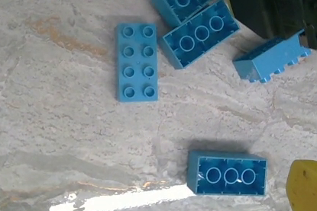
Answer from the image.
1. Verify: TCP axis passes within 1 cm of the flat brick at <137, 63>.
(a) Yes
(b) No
(b) No
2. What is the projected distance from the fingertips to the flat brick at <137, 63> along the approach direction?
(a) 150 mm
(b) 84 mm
(a) 150 mm
